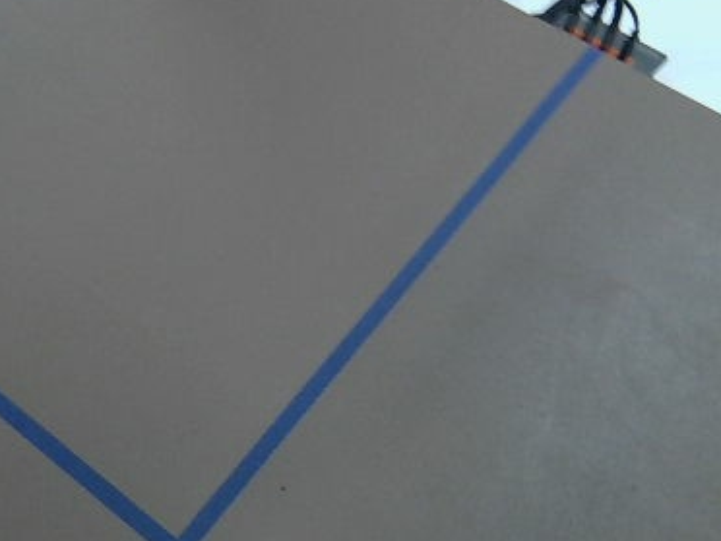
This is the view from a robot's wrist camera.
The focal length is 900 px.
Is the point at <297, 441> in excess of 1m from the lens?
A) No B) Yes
A)
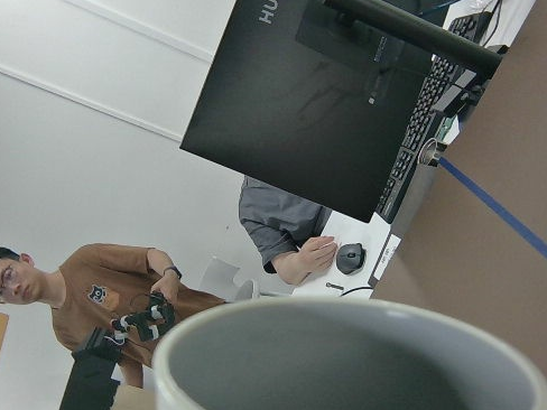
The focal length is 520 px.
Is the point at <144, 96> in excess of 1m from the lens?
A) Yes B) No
A)
